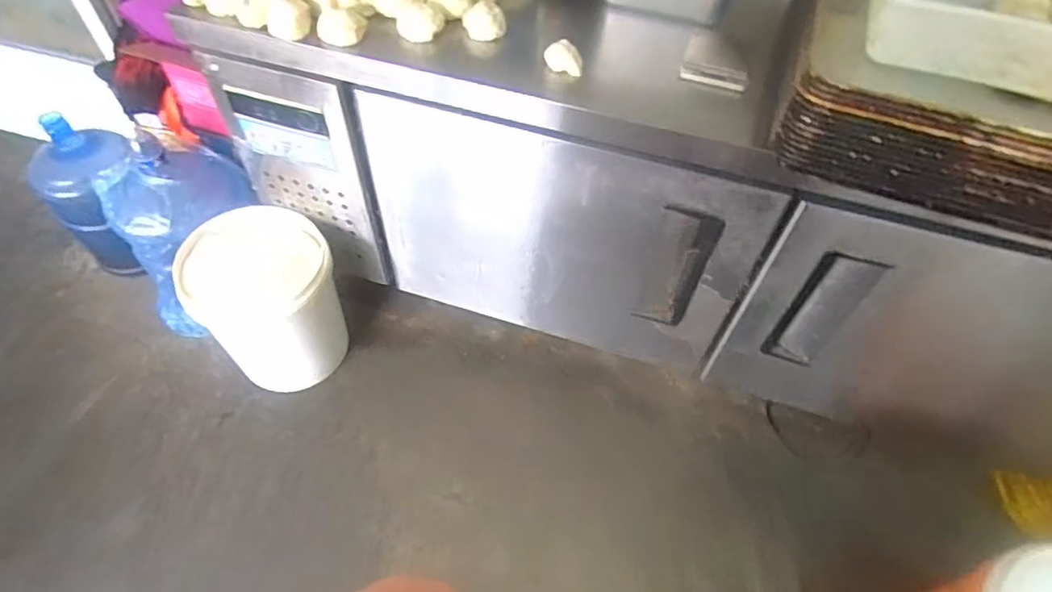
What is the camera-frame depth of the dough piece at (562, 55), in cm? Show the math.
Edge pixels: (564, 38), (564, 74)
Real span across the view ≈ 5.6 cm
Span in the image = 74 - 38 = 36 px
Focal length ≈ 590 px
Depth = focal length × real span / span in the image = 590 × 5.6 / 36 = 91.8 cm
